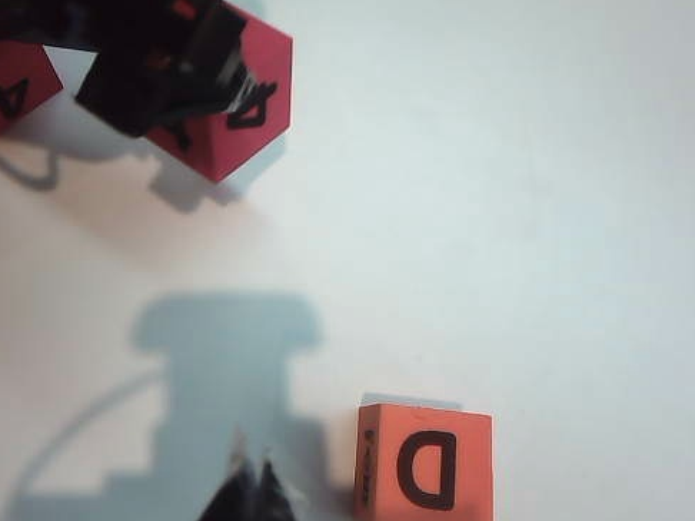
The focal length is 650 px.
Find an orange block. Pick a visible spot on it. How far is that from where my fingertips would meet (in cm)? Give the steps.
Where the fingertips would meet: pixel (254, 477), depth: about 9.6 cm
Orange block: pixel (424, 458), depth: about 27.7 cm
Forward = object depth - fingertip depth = 27.7 - 9.6 = 18.1 cm
Right of the fingertips: about 5.5 cm
Down from the fingertips: about 6.2 cm
Straight-line distance = sqrt(forward^2 + right^2 + down^2) = sqrt(18.1^2 + 5.5^2 + 6.2^2) = 19.9 cm
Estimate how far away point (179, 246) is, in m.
0.343
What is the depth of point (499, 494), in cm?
32.5
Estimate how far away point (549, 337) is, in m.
0.352
